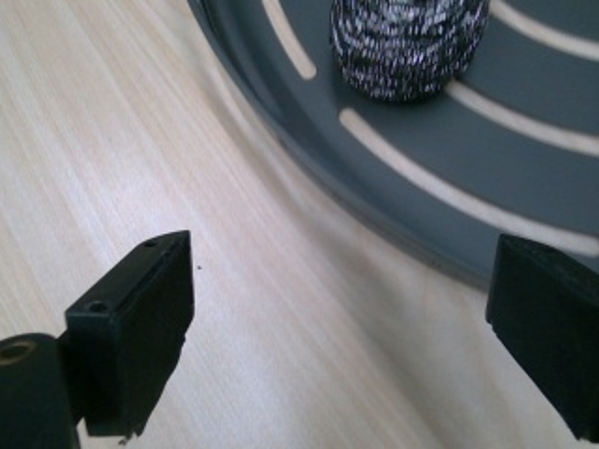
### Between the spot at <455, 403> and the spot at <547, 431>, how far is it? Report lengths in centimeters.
3.4 cm

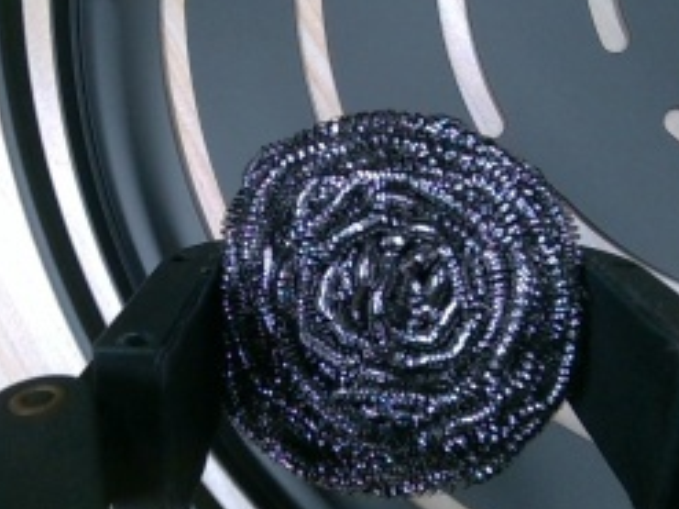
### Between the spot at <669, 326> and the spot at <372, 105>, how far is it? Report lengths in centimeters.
11.5 cm

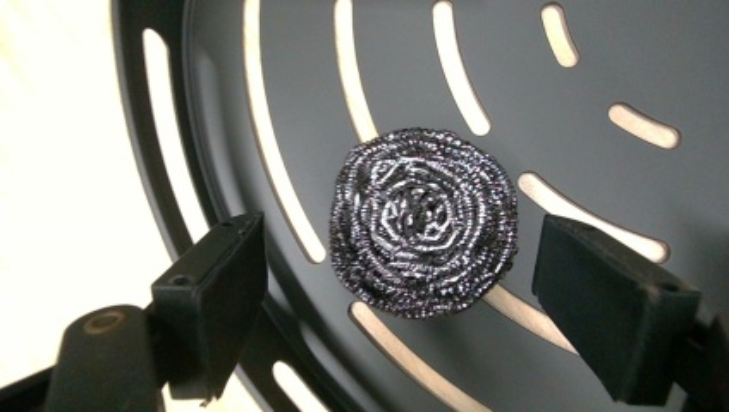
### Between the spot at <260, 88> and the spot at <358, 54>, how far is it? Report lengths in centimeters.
4.3 cm

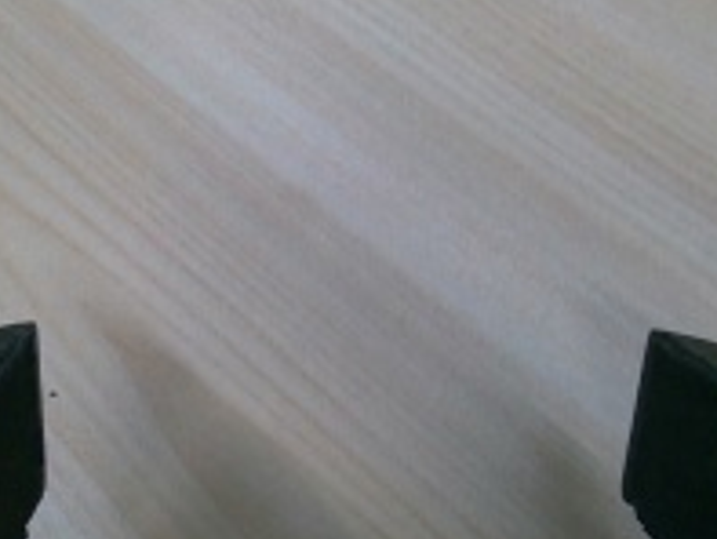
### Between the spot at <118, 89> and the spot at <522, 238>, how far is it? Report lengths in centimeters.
7.7 cm

